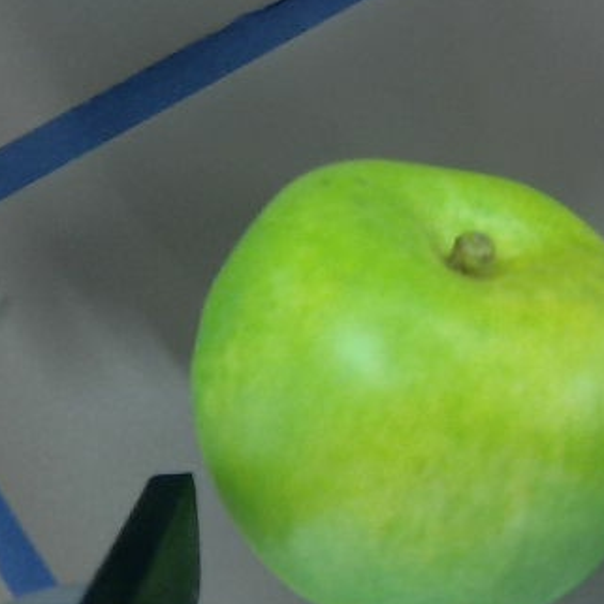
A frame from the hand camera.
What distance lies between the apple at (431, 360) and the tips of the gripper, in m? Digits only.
0.033

